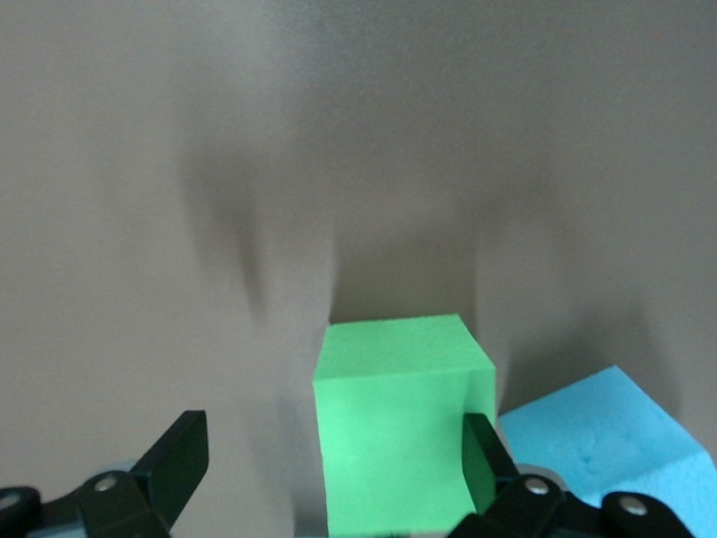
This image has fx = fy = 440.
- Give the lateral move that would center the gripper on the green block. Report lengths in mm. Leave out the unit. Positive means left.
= -22
